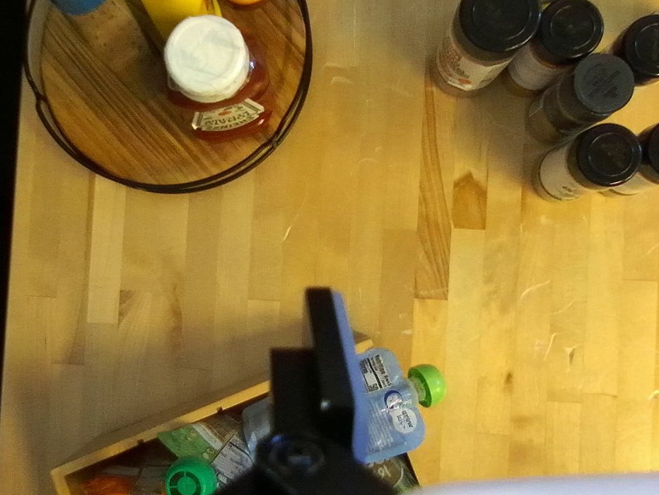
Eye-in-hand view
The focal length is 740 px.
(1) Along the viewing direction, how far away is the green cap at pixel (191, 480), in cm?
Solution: 47.9
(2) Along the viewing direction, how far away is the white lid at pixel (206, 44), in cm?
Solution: 47.5
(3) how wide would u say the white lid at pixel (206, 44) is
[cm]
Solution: 5.3
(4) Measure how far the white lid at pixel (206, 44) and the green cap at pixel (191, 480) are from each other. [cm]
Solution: 28.0
